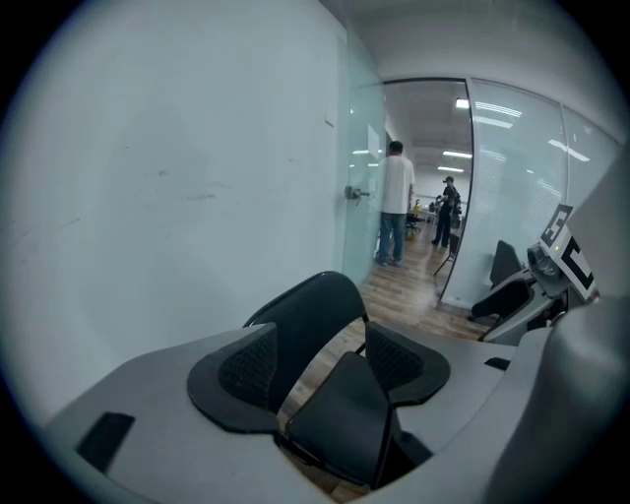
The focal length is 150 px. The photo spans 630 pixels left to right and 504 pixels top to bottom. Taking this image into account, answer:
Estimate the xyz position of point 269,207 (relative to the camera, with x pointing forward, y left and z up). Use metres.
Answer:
(0.575, 0.199, 0.181)

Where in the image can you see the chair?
(310,316)

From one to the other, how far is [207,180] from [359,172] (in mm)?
929

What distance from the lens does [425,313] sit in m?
1.22

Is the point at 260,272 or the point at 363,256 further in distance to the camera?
the point at 363,256

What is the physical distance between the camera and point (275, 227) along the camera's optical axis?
2.044 ft

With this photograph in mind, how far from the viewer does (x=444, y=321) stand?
3.583 feet

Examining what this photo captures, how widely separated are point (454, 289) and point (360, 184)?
4.965 ft

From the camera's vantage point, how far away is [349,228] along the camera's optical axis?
104.7 cm

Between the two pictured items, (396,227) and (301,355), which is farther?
(396,227)

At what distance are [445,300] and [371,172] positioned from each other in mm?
1590

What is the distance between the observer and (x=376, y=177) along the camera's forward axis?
4.044 feet

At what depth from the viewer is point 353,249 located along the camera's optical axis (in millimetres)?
1208

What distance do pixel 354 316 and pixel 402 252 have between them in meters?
2.06

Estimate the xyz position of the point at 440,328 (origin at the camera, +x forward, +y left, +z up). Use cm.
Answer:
(102.9, -110.4, -69.5)

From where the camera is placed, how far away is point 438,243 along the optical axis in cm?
334.5

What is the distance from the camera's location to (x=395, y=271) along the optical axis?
2.05 m

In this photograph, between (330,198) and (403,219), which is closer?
(330,198)
